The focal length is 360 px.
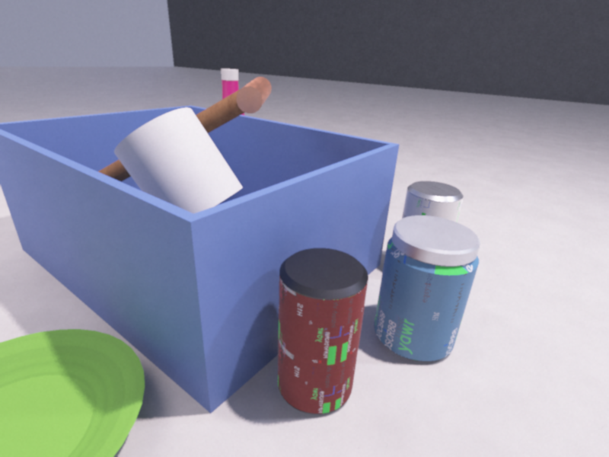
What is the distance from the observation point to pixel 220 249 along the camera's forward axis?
241 mm

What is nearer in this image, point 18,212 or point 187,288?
point 187,288

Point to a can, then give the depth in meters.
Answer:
(319,327), 0.249 meters

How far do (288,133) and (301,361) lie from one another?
13.61 inches

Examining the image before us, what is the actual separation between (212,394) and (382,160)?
291 mm

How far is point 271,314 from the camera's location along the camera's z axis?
317 millimetres

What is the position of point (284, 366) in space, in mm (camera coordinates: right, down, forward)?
(-16, 109, 284)

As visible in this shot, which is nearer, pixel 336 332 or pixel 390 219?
pixel 336 332

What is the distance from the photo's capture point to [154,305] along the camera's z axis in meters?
0.287

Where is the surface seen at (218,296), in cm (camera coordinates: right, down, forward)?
(-6.1, 4.8, 25.3)

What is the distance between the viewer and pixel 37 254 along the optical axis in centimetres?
45.9

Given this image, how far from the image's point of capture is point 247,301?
282mm

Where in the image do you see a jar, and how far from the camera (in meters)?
(425,286), 0.307 meters

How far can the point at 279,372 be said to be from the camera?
29.7 cm

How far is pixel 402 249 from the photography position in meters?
0.315

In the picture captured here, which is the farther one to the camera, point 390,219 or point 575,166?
point 575,166

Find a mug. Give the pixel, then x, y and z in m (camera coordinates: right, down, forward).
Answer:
(177, 162), at (-0.120, -0.063, 0.341)

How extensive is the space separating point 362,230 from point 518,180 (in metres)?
0.677

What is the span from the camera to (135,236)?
0.267m

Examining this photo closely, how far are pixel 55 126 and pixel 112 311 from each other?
0.952 feet
